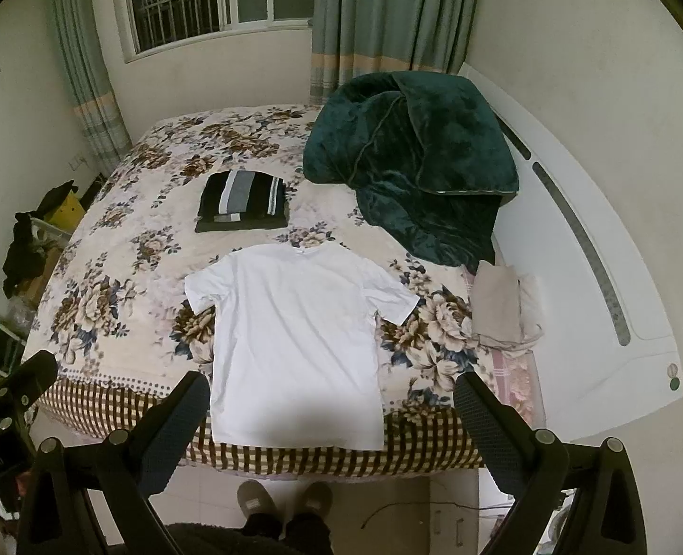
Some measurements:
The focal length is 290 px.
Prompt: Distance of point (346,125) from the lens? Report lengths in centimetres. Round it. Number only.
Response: 95

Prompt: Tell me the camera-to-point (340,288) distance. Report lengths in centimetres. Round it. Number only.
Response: 73

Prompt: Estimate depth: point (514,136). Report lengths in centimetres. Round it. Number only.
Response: 85

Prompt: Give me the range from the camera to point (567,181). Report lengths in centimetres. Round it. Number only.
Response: 61

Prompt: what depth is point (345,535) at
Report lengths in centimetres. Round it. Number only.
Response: 70

